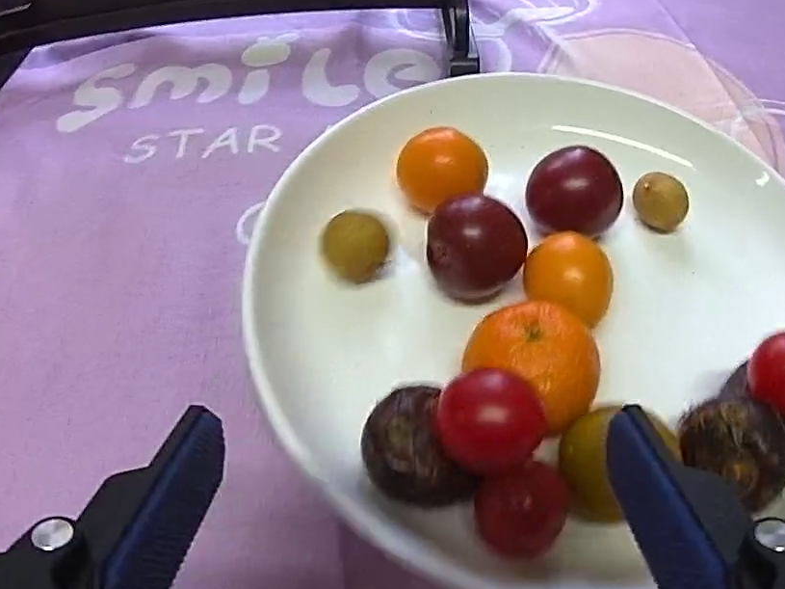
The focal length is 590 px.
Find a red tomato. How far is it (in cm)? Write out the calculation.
Location: (488, 421)
Edges: (439, 441), (539, 401)
Span in pixels = √((539 − 439)² + (441 − 401)²) = 108 px
Physical span ≈ 2.9 cm
Distance from the camera = focal length × physical span / span in pixels = 590 × 2.9 / 108 = 15.8 cm
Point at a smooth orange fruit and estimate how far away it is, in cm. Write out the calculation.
Location: (531, 339)
Edges: (483, 317), (594, 396)
Span in pixels = √((594 − 483)² + (396 − 317)²) = 136 px
Physical span ≈ 4.3 cm
Distance from the camera = focal length × physical span / span in pixels = 590 × 4.3 / 136 = 18.7 cm
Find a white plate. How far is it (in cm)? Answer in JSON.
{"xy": [750, 265], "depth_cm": 24.4}
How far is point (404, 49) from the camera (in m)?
0.35
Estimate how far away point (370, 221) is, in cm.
22.7
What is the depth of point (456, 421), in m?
0.15
